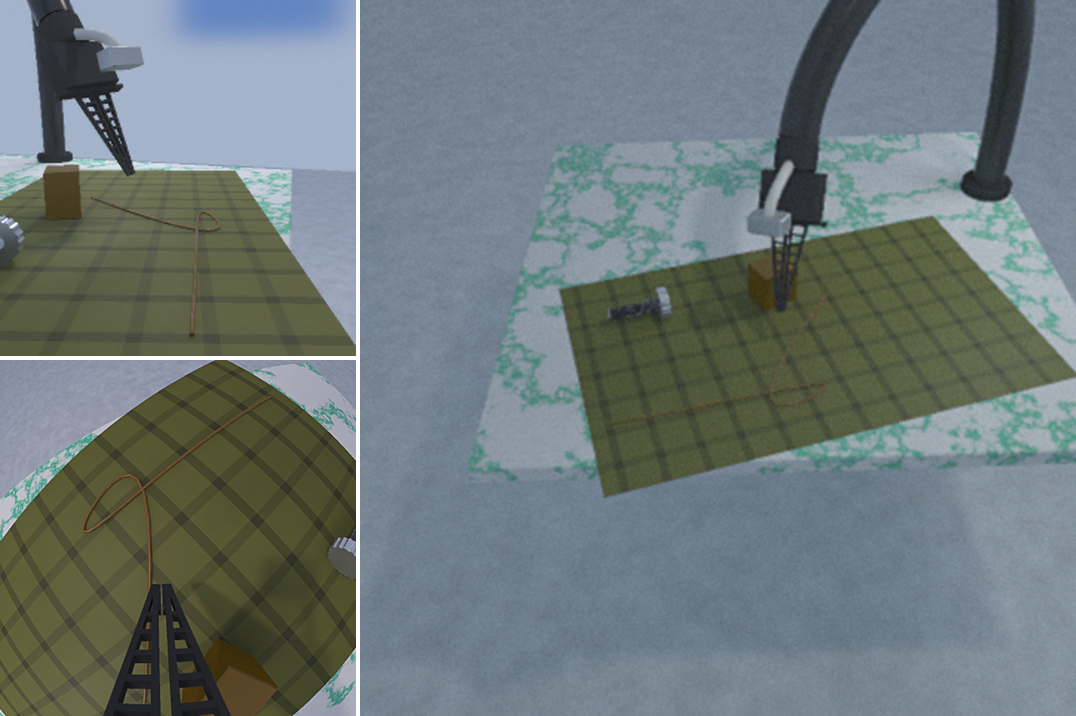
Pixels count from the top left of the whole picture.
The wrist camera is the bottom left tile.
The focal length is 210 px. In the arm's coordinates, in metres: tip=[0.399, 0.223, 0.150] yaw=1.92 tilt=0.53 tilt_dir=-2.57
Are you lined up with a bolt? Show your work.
Bolt: pixel (350, 551)
Going straight down, the gripper lands at: (169, 582)
Offset right in the image ≈ 0.172 m
Offset up in the image ≈ 0.013 m
Image right, in the arm's axes = (cos(yaw), sin(yaw)) = (cos(1.92), sin(1.92)) = (-0.342, 0.940)
Image up, in the arm's axes = (-sin(yaw), cos(yaw)) = (-0.940, -0.342)
Move = offset right × image right + offset up × image up = 0.172 × (-0.342, 0.940) + 0.013 × (-0.940, -0.342) = (-0.071, 0.157) m
Goal = tip + move = (0.399, 0.223) + (-0.071, 0.157) = (0.328, 0.380) m
Length of the move = √((-0.071)² + 0.157²) = 0.172 m
Lined up (within 0.02 m)? 0.172 ≥ 0.02, so no
